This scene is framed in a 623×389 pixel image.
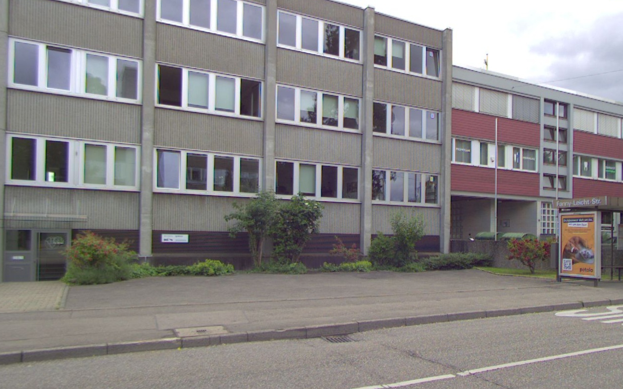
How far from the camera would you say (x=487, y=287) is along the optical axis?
12.1 meters

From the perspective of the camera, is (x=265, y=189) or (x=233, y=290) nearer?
(x=233, y=290)

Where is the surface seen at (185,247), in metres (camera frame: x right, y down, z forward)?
(-5.06, 2.09, 20.33)

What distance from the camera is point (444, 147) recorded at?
25543 mm

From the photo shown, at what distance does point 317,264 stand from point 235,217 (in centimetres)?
409

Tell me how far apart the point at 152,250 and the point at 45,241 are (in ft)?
20.4

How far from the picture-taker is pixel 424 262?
23012mm

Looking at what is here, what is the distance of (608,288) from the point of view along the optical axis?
12413 millimetres

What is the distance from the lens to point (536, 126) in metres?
30.0

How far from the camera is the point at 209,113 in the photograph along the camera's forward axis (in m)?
21.0

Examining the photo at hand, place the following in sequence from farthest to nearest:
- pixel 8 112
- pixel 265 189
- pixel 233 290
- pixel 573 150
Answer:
pixel 573 150, pixel 265 189, pixel 8 112, pixel 233 290

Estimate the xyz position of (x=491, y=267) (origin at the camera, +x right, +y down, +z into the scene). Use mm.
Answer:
(7301, 2852, 19194)

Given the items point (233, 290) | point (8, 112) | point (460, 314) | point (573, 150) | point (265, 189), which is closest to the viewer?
point (460, 314)

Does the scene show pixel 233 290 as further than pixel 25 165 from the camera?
No

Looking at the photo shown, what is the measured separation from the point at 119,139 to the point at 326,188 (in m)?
11.2

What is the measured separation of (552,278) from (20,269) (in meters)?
17.9

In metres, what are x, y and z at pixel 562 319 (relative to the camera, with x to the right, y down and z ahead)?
(4.84, 2.30, 8.92)

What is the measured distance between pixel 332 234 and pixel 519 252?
8.49m

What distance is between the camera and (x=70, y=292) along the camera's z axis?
1122 centimetres

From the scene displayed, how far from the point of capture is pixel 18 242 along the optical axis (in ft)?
67.6

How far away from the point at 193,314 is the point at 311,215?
37.9 feet

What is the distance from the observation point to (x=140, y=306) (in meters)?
9.41
